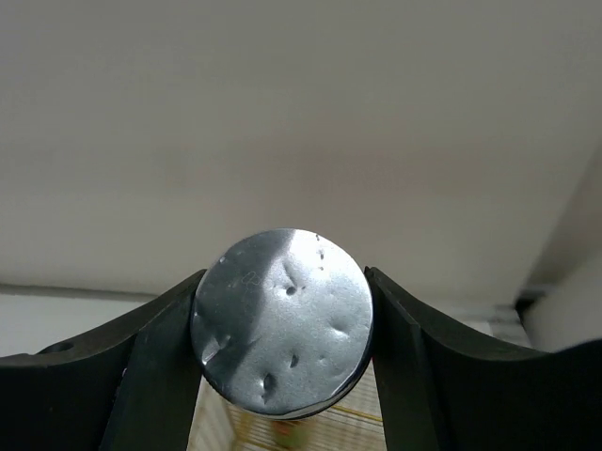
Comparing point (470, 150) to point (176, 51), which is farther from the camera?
point (470, 150)

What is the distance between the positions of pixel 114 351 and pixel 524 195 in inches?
20.80

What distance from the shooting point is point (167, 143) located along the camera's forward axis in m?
0.469

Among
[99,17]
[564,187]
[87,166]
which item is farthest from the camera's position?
[87,166]

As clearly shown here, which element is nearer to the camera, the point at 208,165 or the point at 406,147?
the point at 406,147

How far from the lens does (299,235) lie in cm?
12.6

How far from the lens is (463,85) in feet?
1.299

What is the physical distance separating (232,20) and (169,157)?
0.192m

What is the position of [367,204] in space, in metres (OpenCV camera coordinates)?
(0.088, -0.033, 0.510)

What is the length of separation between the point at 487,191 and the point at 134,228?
51.2 centimetres

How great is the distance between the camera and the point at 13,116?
46.0 cm

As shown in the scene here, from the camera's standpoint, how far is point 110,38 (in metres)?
0.391

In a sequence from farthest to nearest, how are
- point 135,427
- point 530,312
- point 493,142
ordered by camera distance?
point 530,312
point 493,142
point 135,427

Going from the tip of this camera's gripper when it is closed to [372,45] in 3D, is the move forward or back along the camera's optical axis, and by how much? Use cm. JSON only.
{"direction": "forward", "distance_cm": 22.8}

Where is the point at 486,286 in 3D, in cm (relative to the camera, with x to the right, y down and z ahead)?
(29.8, 9.4, 60.0)

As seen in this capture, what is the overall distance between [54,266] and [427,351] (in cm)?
73.5

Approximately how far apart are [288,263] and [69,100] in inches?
17.90

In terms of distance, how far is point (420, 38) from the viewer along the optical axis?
0.370 m

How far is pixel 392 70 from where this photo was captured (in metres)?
0.392

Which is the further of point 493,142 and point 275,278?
point 493,142

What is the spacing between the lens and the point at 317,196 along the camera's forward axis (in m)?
0.508

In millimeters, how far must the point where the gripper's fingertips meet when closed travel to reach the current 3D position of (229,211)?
402

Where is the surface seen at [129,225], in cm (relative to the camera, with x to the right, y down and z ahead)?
(-26.6, -0.5, 56.8)

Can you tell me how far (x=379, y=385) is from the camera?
4.85 inches

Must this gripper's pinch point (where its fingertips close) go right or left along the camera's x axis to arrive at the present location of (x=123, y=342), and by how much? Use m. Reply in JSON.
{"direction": "left", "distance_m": 0.032}

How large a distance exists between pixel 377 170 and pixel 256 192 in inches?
6.49

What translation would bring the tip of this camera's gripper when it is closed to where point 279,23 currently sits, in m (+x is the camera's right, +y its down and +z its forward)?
(-0.018, -0.225, 0.221)
